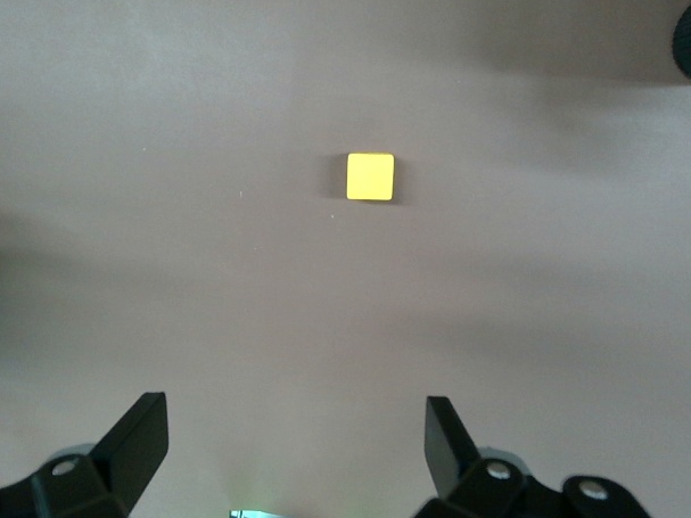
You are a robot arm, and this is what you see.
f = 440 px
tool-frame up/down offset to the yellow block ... up: 0.10 meters
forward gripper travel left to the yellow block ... 0.33 meters
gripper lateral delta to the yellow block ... right: 0.06 meters
